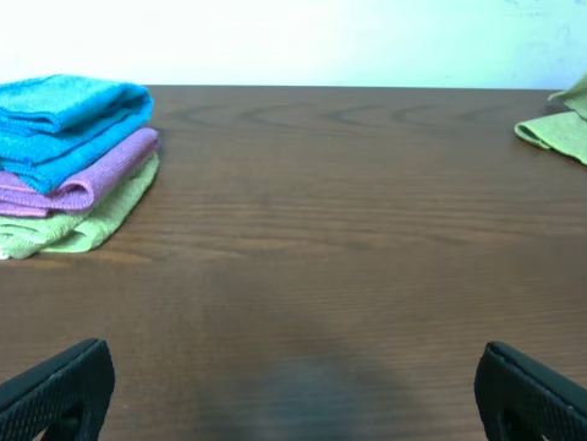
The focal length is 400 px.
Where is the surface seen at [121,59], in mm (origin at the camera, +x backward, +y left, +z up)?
(-555, 242, 227)

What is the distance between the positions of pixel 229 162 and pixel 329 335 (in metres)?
0.228

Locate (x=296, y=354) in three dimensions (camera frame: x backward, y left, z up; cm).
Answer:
(-25.9, -0.2, -8.7)

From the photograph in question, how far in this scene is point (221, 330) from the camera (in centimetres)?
26.8

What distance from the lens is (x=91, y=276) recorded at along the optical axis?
11.60 inches

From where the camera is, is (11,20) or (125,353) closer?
(125,353)

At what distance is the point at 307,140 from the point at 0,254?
0.320 metres

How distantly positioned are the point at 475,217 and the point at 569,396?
34.4cm

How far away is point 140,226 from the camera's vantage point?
0.340 m

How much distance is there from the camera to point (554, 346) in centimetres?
27.9

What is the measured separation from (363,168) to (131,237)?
0.248 metres

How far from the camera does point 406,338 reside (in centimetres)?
27.5

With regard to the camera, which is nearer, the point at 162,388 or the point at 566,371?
the point at 162,388

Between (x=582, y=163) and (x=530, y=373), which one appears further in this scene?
(x=582, y=163)

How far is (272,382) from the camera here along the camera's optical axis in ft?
0.798

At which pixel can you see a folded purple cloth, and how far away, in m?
(66, 188), 0.282 m

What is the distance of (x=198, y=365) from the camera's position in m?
0.248

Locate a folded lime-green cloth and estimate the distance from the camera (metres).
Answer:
[37, 227], 0.286 metres

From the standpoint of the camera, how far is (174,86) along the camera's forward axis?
56.4 centimetres
